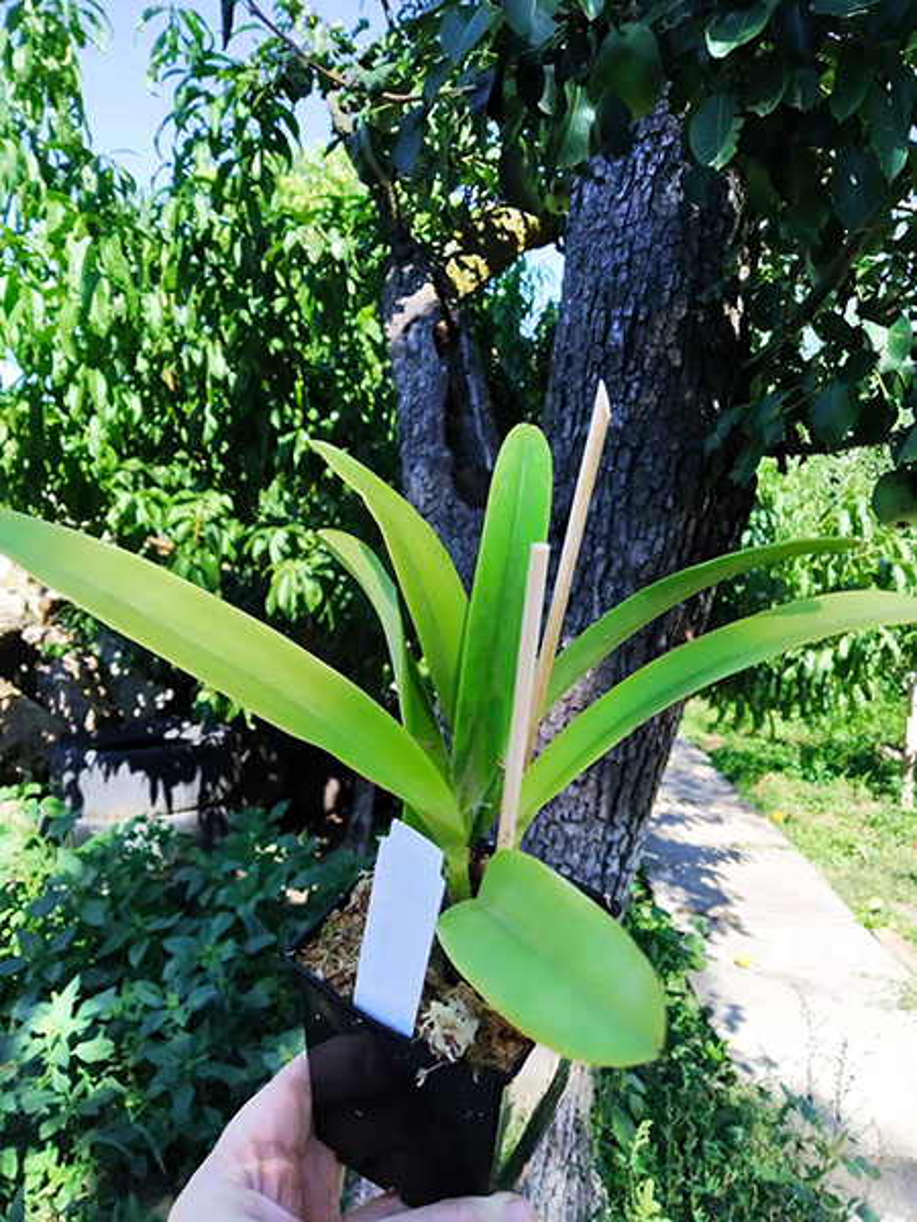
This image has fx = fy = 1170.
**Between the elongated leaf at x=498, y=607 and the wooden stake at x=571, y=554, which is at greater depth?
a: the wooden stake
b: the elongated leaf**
b

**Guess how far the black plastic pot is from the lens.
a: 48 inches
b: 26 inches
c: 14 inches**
c

